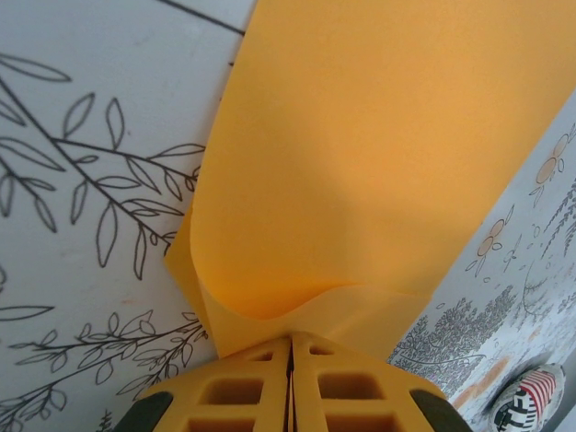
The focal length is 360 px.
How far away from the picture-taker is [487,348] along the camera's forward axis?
0.724 ft

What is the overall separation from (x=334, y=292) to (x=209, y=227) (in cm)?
4.3

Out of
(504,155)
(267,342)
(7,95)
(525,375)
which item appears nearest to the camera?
(7,95)

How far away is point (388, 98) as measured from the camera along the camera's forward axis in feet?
0.238

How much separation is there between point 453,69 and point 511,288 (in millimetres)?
151

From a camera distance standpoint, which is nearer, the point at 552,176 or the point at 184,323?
the point at 184,323

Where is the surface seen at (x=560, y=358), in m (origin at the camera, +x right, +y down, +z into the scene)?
(0.368, 0.193, 0.490)

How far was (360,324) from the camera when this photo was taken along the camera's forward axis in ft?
0.358

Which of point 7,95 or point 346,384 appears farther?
point 346,384

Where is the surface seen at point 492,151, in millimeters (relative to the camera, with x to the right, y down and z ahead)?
(61, -19, 108)

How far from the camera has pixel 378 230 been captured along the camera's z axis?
9.2 cm

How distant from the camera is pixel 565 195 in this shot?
0.167 m

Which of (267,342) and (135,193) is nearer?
(135,193)

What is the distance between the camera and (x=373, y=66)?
0.067 metres

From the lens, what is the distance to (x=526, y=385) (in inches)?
12.15

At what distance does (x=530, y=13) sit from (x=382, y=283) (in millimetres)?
77

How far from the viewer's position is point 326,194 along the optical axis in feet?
0.245

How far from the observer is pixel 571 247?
221 mm

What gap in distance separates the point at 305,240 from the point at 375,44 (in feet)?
0.131

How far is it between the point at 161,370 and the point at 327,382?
3.3 cm

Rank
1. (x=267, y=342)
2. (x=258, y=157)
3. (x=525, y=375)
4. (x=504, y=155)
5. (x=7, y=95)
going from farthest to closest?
(x=525, y=375) > (x=504, y=155) > (x=267, y=342) > (x=258, y=157) > (x=7, y=95)

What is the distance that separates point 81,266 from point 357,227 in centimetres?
5.8

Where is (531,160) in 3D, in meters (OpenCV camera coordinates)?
(0.085, -0.019, 0.127)
